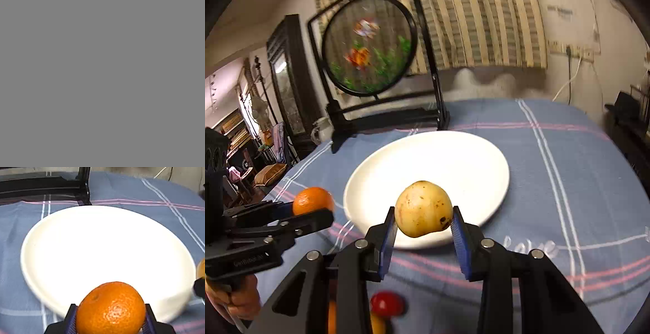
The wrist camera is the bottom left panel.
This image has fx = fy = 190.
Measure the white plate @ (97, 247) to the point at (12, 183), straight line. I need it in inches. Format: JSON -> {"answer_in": 10}
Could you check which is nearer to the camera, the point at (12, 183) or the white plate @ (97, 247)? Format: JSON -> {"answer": "white plate @ (97, 247)"}
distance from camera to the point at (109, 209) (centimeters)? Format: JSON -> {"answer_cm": 36}
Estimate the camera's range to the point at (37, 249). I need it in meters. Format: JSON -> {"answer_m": 0.26}
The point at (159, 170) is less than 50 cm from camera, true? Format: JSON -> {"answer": false}
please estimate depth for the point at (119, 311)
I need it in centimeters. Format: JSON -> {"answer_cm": 10}
